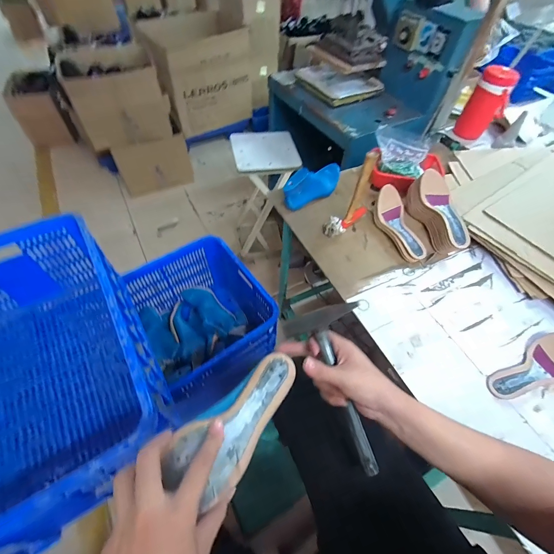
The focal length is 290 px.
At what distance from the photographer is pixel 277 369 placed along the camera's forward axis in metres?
0.387

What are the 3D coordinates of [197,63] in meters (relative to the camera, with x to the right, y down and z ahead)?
(-0.555, -1.501, 2.034)

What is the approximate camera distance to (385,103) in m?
1.314

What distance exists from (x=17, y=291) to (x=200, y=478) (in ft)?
2.748

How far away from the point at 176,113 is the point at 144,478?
2401 mm

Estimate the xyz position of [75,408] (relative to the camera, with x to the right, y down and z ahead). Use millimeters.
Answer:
(-480, 314, 692)

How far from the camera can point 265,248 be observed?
1.746 metres

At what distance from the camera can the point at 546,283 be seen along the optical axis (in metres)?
0.720

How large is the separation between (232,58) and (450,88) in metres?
1.687

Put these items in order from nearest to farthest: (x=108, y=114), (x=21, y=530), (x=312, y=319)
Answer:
(x=312, y=319) → (x=21, y=530) → (x=108, y=114)

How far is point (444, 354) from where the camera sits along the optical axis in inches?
24.90

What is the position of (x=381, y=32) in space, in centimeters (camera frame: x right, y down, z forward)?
(42.2, -98.6, 117.2)

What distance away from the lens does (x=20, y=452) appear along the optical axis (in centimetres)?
63.0

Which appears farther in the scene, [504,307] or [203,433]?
[504,307]

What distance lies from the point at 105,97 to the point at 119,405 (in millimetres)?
1745

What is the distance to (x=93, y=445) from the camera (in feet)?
2.108

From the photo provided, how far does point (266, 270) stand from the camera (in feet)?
5.842

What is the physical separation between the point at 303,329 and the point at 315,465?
29.1 centimetres

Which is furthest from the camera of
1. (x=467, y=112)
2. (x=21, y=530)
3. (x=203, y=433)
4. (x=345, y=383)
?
(x=467, y=112)

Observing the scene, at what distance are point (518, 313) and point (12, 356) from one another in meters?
1.299

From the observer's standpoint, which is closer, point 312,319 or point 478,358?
point 312,319

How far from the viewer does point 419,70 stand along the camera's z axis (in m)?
1.131

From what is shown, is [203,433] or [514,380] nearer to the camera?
[203,433]
